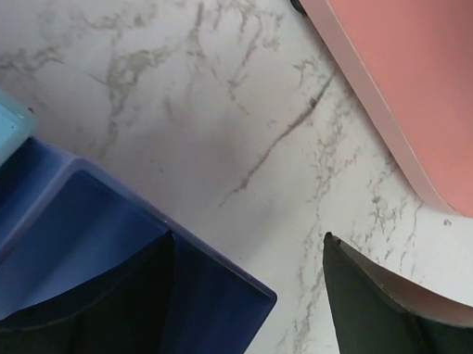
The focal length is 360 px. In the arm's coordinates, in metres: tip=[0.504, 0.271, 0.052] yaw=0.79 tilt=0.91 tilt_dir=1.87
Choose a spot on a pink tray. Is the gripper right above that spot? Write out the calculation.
Pink tray: at (442, 53)
Where the gripper would land: (213, 230)
Gap right in the image ≈ 0.128 m
Gap up in the image ≈ 0.095 m
Image right, in the arm's axes = (cos(yaw), sin(yaw)) = (cos(0.79), sin(0.79)) = (0.704, 0.710)
Image up, in the arm's axes = (-sin(yaw), cos(yaw)) = (-0.710, 0.704)
Move = gap right × image right + gap up × image up = 0.128 × (0.704, 0.710) + 0.095 × (-0.710, 0.704) = (0.023, 0.158) m
New position = tip + move = (0.504, 0.271) + (0.023, 0.158) = (0.527, 0.429) m
Length of the move = √(0.023² + 0.158²) = 0.160 m
Lined up (within 0.02 m)? 0.160 ≥ 0.02, so no
